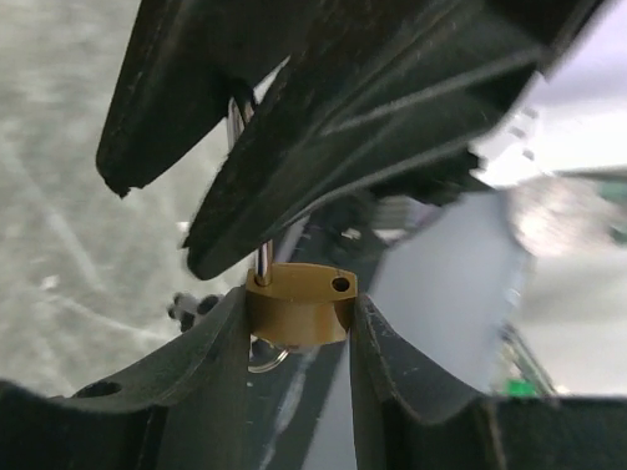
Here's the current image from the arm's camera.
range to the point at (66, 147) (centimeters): 32.0
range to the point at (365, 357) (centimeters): 10.2
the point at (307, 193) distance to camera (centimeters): 9.8
